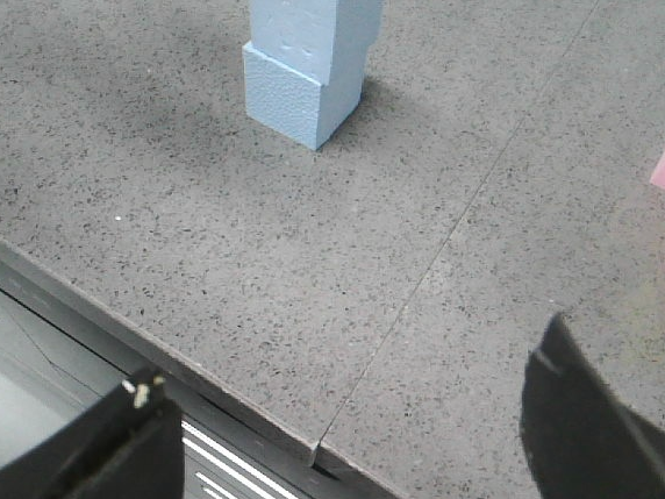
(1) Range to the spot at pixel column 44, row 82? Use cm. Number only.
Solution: 41.4
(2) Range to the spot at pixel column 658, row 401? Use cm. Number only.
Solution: 32.0
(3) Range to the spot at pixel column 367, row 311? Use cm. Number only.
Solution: 33.5
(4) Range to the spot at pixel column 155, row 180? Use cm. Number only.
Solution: 37.4
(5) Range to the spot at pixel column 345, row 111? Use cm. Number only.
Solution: 41.1
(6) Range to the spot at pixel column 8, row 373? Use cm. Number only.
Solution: 114.3
